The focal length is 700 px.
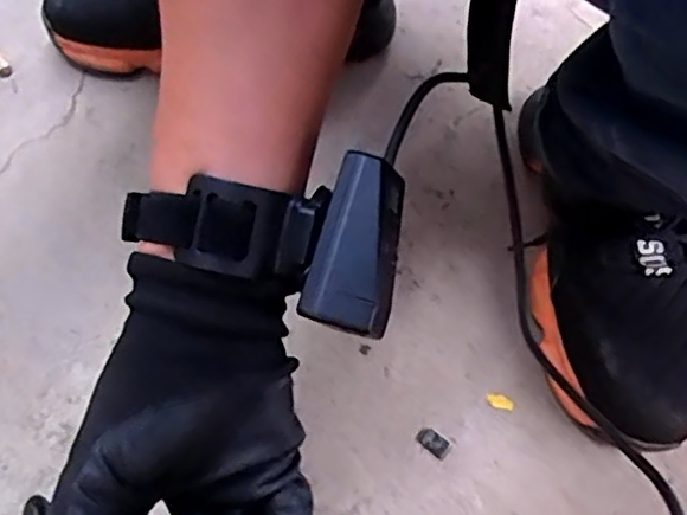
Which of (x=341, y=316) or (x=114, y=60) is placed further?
(x=114, y=60)

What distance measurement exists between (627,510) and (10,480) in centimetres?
34.9

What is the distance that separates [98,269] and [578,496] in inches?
12.71

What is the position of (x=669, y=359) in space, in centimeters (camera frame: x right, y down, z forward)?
(18.2, 5.7, 41.1)

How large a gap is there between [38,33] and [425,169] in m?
0.342

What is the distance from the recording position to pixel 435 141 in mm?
548

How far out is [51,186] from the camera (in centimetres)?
48.5

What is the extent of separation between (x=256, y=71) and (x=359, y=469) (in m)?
0.247

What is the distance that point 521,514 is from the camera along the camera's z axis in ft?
1.345

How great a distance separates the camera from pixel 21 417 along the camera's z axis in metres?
0.404

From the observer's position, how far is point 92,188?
1.583ft

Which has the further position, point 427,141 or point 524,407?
point 427,141

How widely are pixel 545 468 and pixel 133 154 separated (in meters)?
0.344

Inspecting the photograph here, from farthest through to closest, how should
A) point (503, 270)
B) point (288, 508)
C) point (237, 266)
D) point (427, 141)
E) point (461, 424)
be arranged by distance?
point (427, 141) → point (503, 270) → point (461, 424) → point (288, 508) → point (237, 266)

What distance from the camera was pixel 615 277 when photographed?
41.8cm

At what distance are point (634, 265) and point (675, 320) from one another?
38mm

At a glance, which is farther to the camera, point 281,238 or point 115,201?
point 115,201

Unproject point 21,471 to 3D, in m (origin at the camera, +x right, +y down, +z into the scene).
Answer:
(-0.181, 0.120, 0.389)

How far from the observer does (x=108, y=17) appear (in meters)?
0.514

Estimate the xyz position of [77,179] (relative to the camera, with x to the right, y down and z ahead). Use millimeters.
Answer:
(-190, -56, 489)

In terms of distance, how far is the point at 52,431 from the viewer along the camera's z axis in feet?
1.323

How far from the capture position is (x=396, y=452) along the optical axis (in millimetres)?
421

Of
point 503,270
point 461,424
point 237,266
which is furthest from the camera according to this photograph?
point 503,270
